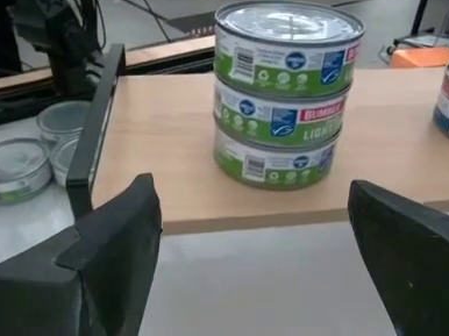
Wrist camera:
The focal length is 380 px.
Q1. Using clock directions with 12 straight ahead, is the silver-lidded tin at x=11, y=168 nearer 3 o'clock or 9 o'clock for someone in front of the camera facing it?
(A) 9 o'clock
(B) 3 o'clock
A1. B

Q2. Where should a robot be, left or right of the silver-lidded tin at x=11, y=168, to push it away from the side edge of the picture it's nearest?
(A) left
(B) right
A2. A

